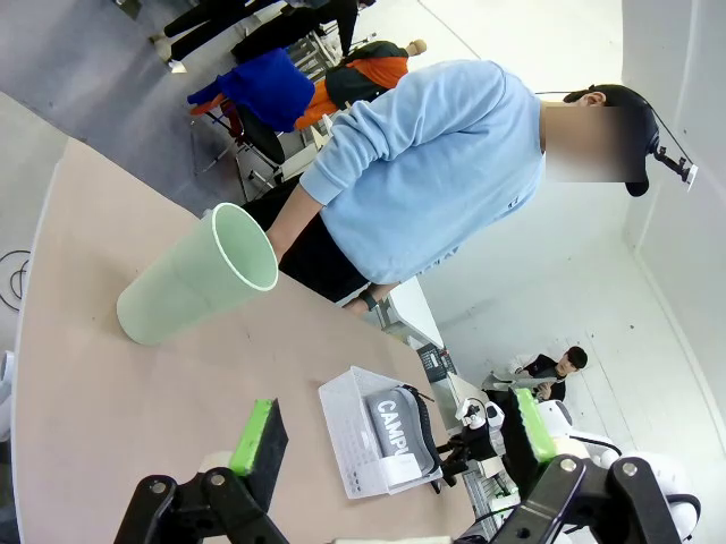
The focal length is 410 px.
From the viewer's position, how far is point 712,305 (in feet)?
7.768

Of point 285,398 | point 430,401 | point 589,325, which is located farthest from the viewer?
point 589,325

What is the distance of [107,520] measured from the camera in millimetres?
246

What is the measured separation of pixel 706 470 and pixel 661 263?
1860mm

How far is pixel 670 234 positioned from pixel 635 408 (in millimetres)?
1474

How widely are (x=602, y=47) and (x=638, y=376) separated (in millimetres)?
2826

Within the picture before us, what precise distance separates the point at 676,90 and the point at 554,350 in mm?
2409

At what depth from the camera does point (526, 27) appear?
9.621 feet

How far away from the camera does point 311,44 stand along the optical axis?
13.427 feet

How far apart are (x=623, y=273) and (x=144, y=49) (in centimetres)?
430.6

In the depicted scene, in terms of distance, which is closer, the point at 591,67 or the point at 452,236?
the point at 452,236

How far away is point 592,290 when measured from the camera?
3.446 meters

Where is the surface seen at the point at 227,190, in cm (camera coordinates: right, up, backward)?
(-90.2, 63.6, -240.8)

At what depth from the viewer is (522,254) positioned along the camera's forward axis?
11.992 ft

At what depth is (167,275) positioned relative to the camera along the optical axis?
12.90 inches

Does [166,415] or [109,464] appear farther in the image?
[166,415]

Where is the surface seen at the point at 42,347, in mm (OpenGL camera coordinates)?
(-277, -46, -265)

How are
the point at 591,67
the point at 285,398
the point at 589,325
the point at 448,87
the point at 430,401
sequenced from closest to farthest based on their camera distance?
the point at 285,398
the point at 448,87
the point at 430,401
the point at 591,67
the point at 589,325

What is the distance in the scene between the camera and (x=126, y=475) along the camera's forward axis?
0.288m

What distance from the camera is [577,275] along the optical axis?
11.708 feet

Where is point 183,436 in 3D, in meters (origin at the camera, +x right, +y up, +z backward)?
(-0.192, -0.148, -0.371)

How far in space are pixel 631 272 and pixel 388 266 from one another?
11.138 feet
